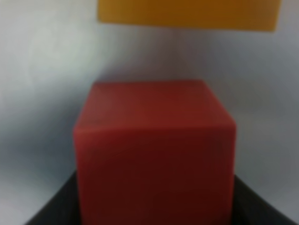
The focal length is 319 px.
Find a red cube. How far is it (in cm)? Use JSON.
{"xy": [154, 152], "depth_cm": 8.7}
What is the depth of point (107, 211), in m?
0.09
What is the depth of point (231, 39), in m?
0.11
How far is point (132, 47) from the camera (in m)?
0.11
